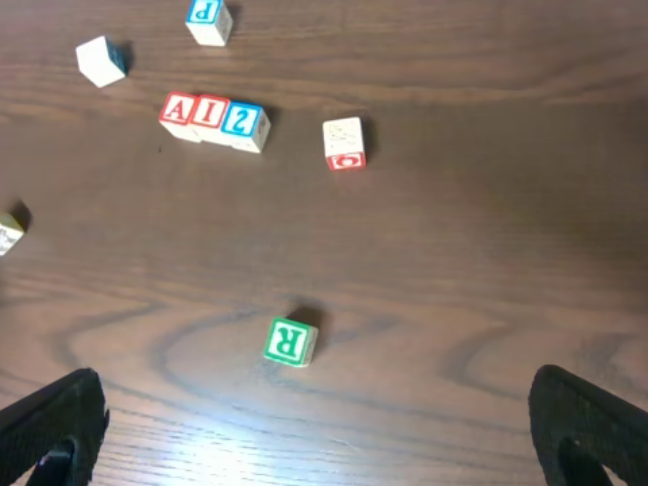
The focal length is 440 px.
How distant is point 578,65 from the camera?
1.178 feet

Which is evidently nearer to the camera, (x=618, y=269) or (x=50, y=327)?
(x=618, y=269)

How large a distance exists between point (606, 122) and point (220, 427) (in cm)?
38.2

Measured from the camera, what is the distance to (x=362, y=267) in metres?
0.35

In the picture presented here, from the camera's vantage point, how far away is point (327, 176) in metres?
0.37

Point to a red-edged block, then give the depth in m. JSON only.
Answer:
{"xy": [344, 142], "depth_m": 0.343}

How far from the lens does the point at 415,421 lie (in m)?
0.31

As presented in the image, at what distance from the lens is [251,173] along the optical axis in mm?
384

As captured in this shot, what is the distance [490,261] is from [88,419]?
300 millimetres

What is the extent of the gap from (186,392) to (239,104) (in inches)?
9.45

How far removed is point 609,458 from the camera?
68mm

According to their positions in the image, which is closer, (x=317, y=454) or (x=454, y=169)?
(x=317, y=454)

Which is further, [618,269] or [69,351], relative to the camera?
[69,351]

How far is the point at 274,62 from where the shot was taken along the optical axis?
408mm

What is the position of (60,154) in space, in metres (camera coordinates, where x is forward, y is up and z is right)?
(0.423, 0.088, -0.261)

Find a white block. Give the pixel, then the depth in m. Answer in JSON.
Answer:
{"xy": [100, 61], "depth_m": 0.405}

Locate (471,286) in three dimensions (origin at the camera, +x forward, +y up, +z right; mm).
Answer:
(330, -33, 110)

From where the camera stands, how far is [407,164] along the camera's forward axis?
362mm

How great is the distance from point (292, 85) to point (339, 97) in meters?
0.05
